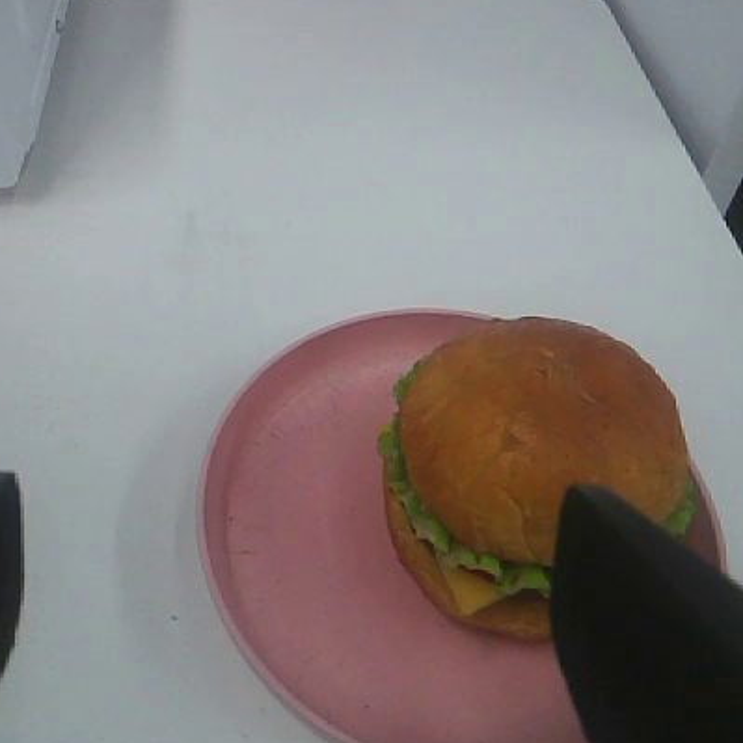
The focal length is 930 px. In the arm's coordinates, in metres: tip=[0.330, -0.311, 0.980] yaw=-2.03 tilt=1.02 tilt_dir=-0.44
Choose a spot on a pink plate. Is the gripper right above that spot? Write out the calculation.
Pink plate: pixel (298, 559)
Where the gripper would land: below the picture
Gap right in the picture ≈ -0.003 m
Gap up in the picture ≈ 0.101 m
Picture right, in the arm's axes = (cos(yaw), sin(yaw)) = (cos(-2.03), sin(-2.03)) = (-0.443, -0.896)
Picture up, in the arm's axes = (-sin(yaw), cos(yaw)) = (0.896, -0.443)
Move = gap right × picture right + gap up × picture up = -0.003 × (-0.443, -0.896) + 0.101 × (0.896, -0.443) = (0.092, -0.042) m
Target = tip + move = (0.330, -0.311) + (0.092, -0.042) = (0.422, -0.353) m
Length of the move = √(0.092² + (-0.042)²) = 0.101 m
Lined up (within 0.02 m)? 0.101 ≥ 0.02, so no
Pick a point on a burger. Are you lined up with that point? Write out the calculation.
Burger: pixel (539, 464)
Where the gripper would land: below the picture
Gap right in the picture ≈ 0.078 m
Gap up in the picture ≈ 0.097 m
Picture right, in the arm's axes = (cos(yaw), sin(yaw)) = (cos(-2.03), sin(-2.03)) = (-0.443, -0.896)
Picture up, in the arm's axes = (-sin(yaw), cos(yaw)) = (0.896, -0.443)
Move = gap right × picture right + gap up × picture up = 0.078 × (-0.443, -0.896) + 0.097 × (0.896, -0.443) = (0.052, -0.113) m
Target = tip + move = (0.330, -0.311) + (0.052, -0.113) = (0.382, -0.424) m
Length of the move = √(0.052² + (-0.113)²) = 0.124 m
Lined up (within 0.02 m)? 0.124 ≥ 0.02, so no
